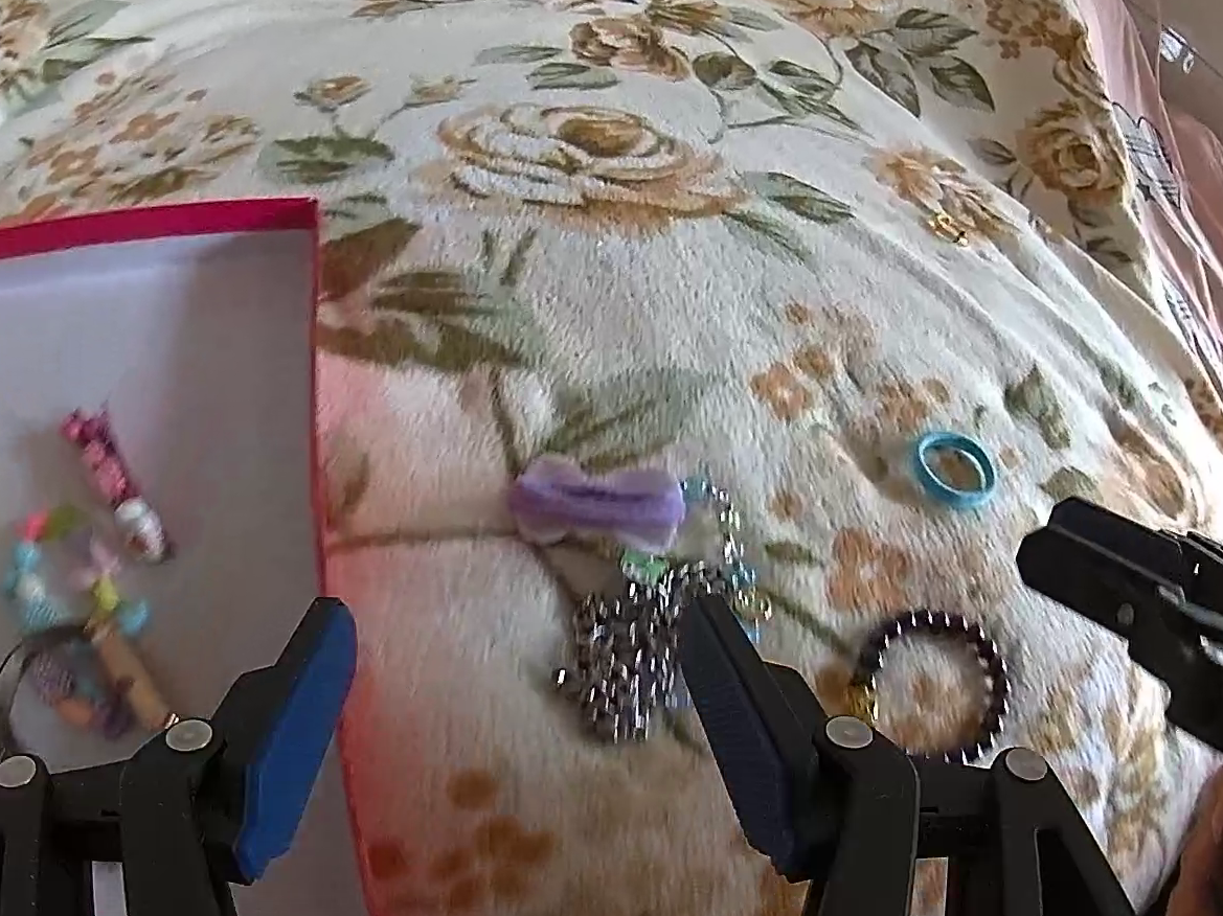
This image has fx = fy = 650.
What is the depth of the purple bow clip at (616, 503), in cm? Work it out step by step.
True size ≈ 5.0 cm
Edges: (510, 496), (685, 509)
Apparent size = √((685 − 510)² + (509 − 496)²) = 175 px
Depth = focal length × true size ÷ apparent size = 650 × 5.0 ÷ 175 = 18.6 cm
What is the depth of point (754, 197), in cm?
29.1
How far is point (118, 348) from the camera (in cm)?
19.6
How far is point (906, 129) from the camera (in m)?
0.41
